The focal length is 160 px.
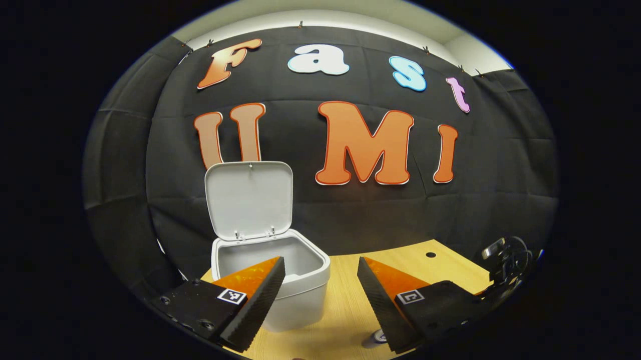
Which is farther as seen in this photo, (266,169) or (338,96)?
(338,96)

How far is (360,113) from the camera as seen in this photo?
1.593ft

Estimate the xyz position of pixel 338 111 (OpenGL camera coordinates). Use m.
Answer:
(0.058, 0.281, -0.476)

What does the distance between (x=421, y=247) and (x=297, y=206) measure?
715 mm

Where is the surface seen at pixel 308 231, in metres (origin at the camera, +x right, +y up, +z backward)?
(-0.050, -0.206, -0.617)

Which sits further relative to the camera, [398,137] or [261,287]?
[398,137]

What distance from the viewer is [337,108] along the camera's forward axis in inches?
18.66

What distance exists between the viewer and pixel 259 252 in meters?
0.377

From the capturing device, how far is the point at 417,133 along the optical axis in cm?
53.7

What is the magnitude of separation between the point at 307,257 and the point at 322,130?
43.3 cm

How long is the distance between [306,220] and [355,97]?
0.553 m

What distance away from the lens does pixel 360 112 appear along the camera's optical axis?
1.591 feet

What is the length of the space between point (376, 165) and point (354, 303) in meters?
0.558

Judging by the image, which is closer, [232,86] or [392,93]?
[232,86]

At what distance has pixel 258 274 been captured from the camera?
10.3cm

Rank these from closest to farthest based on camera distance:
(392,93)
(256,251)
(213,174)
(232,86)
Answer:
(213,174) → (256,251) → (232,86) → (392,93)

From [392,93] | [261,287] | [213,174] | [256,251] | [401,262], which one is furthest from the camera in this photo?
[401,262]

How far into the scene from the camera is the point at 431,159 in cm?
57.7

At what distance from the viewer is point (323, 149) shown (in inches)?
20.26

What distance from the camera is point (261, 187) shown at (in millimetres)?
352

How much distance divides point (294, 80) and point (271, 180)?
0.421 meters

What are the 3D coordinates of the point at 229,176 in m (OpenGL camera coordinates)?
(-0.195, 0.022, -0.301)

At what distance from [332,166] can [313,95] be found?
0.965ft
